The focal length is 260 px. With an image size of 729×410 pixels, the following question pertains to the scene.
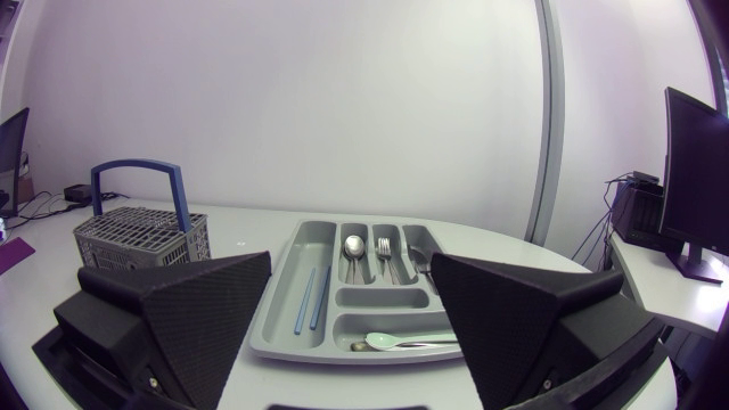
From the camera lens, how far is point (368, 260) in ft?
1.484

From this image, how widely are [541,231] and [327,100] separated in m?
0.735

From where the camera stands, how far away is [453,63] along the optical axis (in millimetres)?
714

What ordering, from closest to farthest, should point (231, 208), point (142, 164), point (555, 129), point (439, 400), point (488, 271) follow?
1. point (488, 271)
2. point (439, 400)
3. point (142, 164)
4. point (555, 129)
5. point (231, 208)

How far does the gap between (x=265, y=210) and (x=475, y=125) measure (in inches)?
28.67

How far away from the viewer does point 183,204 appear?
0.944ft

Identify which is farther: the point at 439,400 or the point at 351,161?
the point at 351,161

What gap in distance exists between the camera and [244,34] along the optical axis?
67.3 centimetres

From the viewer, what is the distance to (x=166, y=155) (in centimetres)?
75.8

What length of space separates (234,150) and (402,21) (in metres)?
0.680

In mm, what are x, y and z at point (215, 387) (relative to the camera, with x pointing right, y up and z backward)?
(-49, -69, -62)

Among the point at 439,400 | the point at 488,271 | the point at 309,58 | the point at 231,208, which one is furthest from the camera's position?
the point at 231,208

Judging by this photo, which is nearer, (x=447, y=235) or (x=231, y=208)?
(x=447, y=235)

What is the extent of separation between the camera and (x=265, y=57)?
69.7 cm

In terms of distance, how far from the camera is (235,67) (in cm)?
70.0

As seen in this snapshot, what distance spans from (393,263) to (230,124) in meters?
0.644

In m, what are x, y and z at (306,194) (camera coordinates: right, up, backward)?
(-0.147, -0.007, -0.805)

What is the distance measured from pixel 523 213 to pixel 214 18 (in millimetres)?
1328

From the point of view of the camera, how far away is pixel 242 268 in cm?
8.6

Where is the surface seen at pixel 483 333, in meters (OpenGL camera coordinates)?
(0.044, -0.048, -0.071)

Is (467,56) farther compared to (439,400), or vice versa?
(467,56)

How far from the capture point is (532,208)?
0.618 meters

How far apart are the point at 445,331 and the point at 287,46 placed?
818 mm
